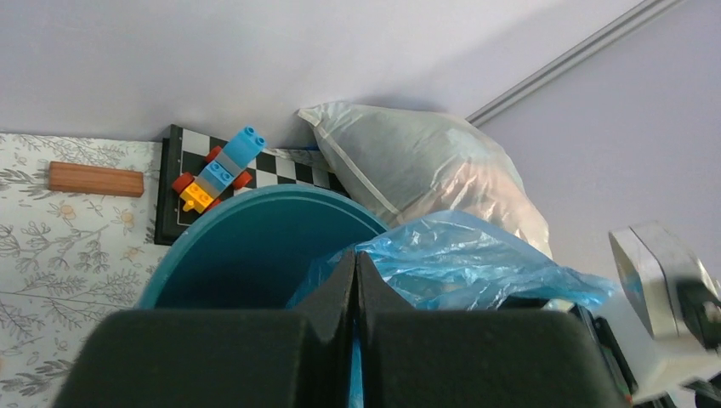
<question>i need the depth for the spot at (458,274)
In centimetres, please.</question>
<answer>Around 17.4 centimetres.</answer>
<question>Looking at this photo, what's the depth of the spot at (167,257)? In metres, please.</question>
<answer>Looks like 0.187 metres.</answer>
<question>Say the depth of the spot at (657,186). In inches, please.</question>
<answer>27.6 inches.</answer>
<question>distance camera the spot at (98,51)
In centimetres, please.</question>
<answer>The depth is 33.9 centimetres.</answer>
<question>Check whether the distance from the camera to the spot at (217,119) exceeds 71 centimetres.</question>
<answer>No</answer>
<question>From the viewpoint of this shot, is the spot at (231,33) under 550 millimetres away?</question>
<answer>Yes</answer>
